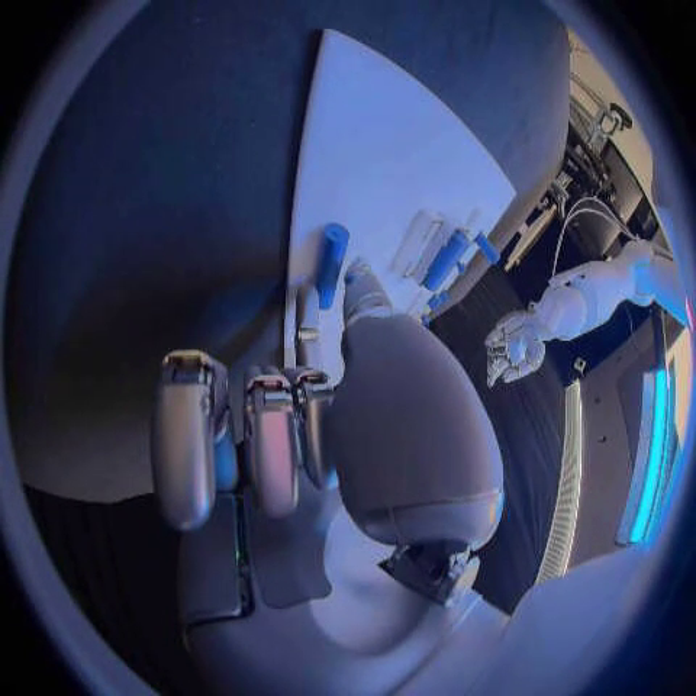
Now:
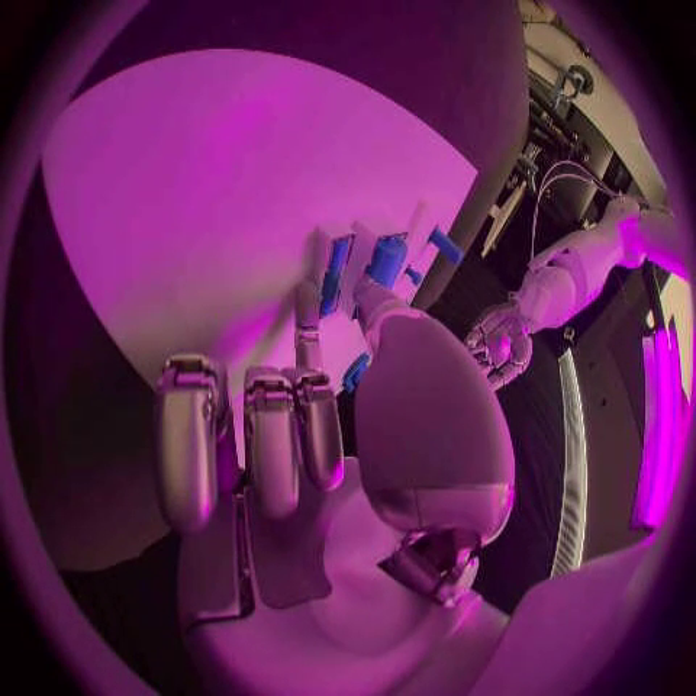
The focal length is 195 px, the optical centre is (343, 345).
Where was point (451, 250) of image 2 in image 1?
[490, 251]
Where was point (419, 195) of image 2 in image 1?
[478, 201]
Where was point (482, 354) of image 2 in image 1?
[501, 349]
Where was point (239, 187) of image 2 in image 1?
[405, 162]
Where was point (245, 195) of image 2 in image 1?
[405, 168]
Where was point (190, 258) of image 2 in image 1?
[366, 191]
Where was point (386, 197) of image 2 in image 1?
[461, 198]
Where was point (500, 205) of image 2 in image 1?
[529, 224]
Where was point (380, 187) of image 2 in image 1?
[460, 190]
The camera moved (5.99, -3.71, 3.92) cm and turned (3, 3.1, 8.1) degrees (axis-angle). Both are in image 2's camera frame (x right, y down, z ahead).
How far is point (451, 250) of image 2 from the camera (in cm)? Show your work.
Same point in image 1: (490, 251)
Lens distortion: too large to triangulate
Depth ~ 19.4 cm
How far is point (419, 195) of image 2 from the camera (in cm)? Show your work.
Same point in image 1: (478, 201)
Lens distortion: too large to triangulate
Depth ~ 15.0 cm
